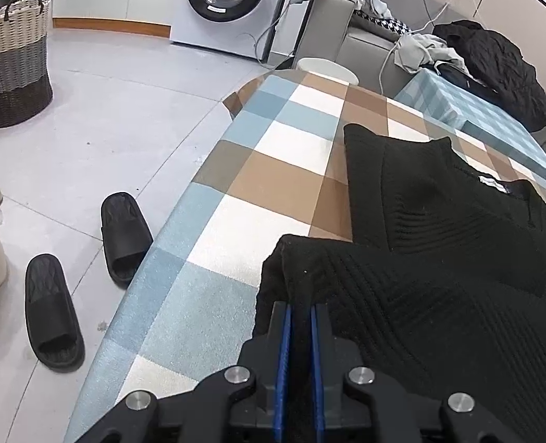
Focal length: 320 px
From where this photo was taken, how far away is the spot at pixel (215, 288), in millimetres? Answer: ~183mm.
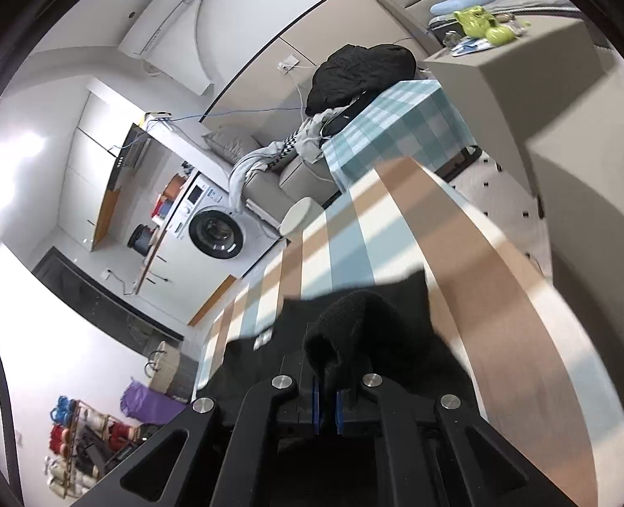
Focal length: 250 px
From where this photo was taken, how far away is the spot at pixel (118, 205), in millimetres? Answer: ~2254mm.
